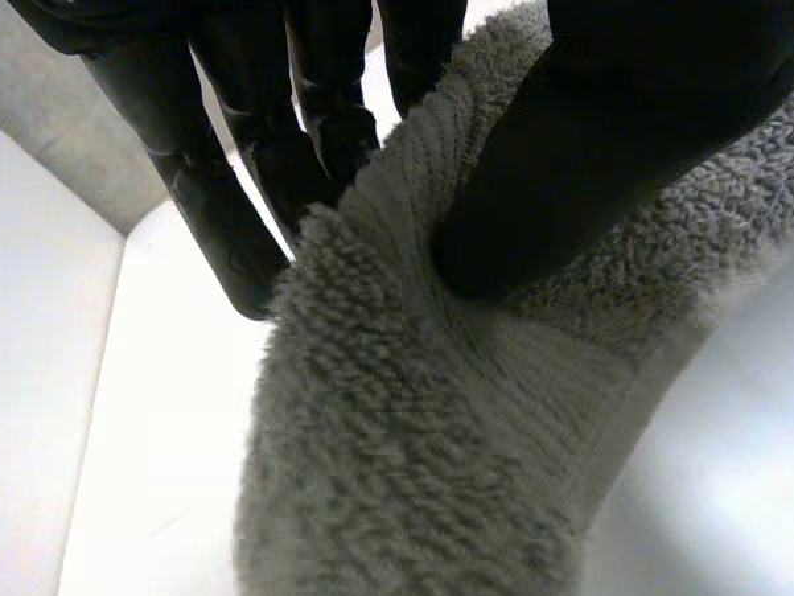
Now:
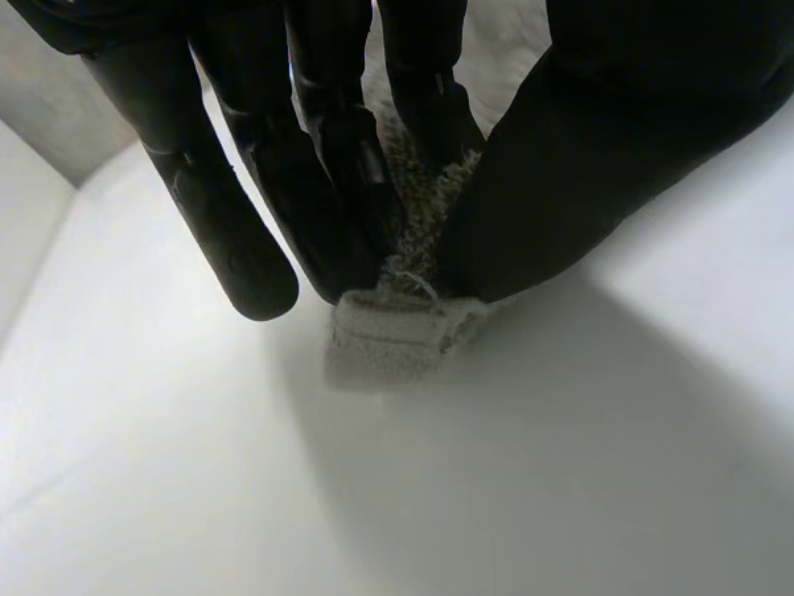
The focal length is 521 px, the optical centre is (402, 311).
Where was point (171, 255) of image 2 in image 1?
[227, 335]
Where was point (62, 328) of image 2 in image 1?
[143, 389]
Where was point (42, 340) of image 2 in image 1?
[127, 397]
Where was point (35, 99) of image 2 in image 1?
[89, 163]
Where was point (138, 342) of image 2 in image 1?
[212, 415]
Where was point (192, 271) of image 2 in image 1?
[247, 355]
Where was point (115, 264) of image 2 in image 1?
[178, 333]
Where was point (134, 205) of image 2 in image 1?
[184, 271]
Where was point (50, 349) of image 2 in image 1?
[137, 407]
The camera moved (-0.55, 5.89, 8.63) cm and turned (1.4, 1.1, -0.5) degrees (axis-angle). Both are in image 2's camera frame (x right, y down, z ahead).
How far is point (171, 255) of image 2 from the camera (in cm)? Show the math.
Match in image 1: (227, 335)
Lens distortion: small
Corrected for the turn = (227, 335) rotated by (-1.4, -1.1, 0.5) degrees = (215, 346)
Disparity in y = 346 - 255 = 91 px
Pixels from centre = 346 - 311 = 35 px
Depth = (focal length * move down - pixels from centre * move ahead) / disparity = (521 * 5.89 - 35 * 8.63) / 91 = (3068.69 - 302.05) / 91 = 2766.64 / 91 = 30.4 cm
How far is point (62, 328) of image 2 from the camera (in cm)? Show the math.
Match in image 1: (143, 389)
Lens distortion: small
Corrected for the turn = (143, 389) rotated by (-1.4, -1.1, 0.5) degrees = (129, 401)
Disparity in y = 401 - 328 = 73 px
Pixels from centre = 401 - 311 = 90 px
Depth = (focal length * move down - pixels from centre * move ahead) / disparity = (521 * 5.89 - 90 * 8.63) / 73 = (3068.69 - 776.7) / 73 = 2291.99 / 73 = 31.4 cm
